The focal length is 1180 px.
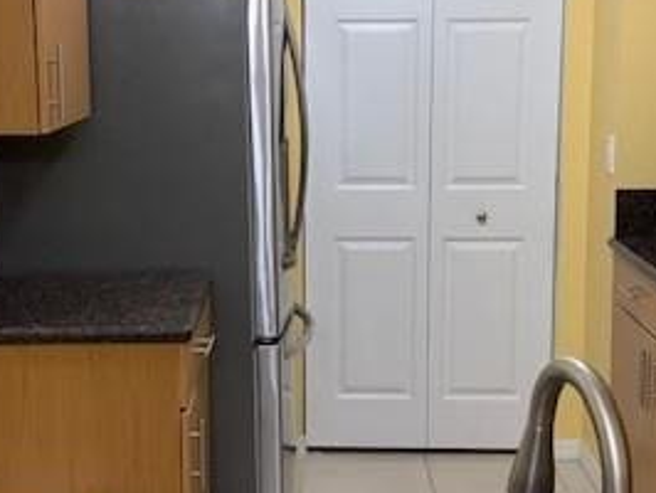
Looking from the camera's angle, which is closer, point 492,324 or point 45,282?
point 45,282

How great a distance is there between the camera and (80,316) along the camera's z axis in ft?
8.97

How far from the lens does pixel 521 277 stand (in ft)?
14.1

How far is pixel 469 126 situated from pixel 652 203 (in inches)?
29.1

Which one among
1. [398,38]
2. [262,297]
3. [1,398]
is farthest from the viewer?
[398,38]

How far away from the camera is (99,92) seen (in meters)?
3.07

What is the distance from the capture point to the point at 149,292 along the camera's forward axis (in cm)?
296

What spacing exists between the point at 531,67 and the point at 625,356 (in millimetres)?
1106

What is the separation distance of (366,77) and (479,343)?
41.9 inches

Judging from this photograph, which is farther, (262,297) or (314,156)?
(314,156)

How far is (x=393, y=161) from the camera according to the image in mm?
4247

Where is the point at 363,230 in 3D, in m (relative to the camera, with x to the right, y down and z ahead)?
(0.13, -0.06, 4.29)

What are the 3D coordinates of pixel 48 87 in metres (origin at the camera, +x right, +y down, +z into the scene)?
(-0.63, -0.36, 2.61)

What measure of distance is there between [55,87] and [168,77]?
449 millimetres

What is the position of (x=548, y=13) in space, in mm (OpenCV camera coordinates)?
(776, -821, 4119)

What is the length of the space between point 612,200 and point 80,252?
1735mm

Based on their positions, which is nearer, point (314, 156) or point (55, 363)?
point (55, 363)

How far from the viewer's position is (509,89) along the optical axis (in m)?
4.17

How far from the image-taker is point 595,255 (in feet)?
13.4

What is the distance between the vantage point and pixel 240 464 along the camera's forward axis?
3.27 m

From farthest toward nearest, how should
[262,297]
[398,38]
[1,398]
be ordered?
[398,38], [262,297], [1,398]

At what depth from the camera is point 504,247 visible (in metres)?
4.28

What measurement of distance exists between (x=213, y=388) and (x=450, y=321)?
1.36 metres
